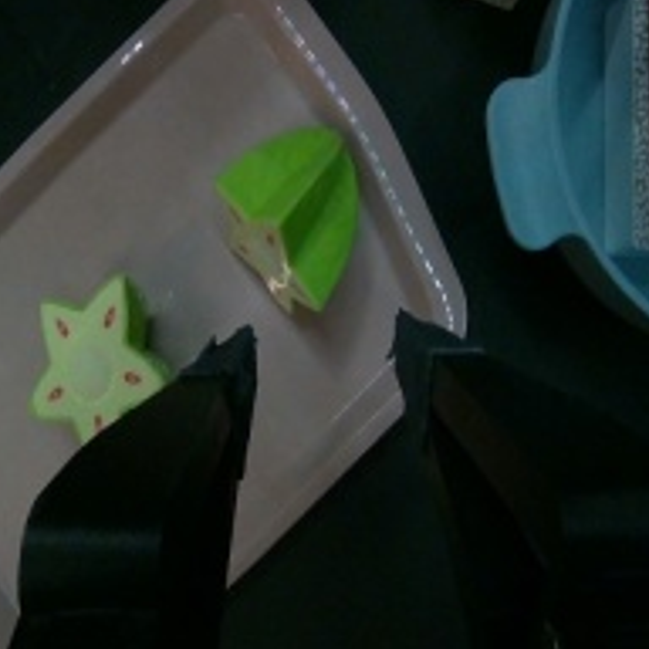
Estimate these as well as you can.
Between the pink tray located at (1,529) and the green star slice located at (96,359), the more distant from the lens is the pink tray.
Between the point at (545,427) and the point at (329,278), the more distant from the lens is the point at (329,278).
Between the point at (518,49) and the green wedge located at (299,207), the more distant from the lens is the point at (518,49).
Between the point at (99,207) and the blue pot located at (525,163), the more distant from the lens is the point at (99,207).
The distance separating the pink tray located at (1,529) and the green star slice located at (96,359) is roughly 77 mm.
